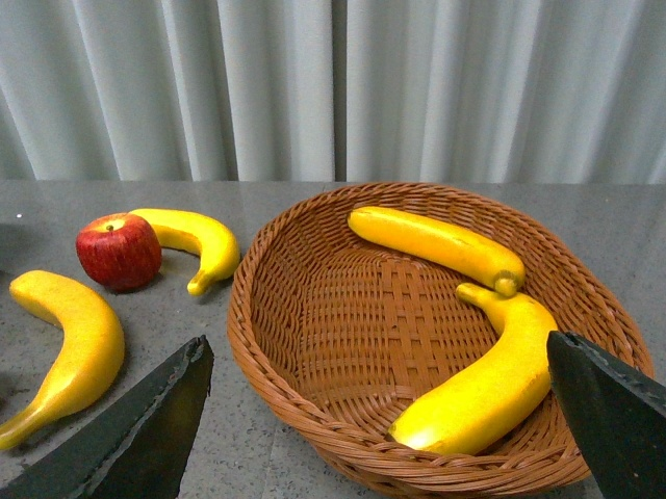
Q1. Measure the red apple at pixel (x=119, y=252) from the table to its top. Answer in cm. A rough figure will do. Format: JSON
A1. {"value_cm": 6}

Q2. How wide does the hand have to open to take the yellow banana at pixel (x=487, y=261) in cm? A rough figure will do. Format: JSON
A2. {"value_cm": 4}

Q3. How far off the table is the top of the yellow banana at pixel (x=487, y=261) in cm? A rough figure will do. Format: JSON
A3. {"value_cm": 6}

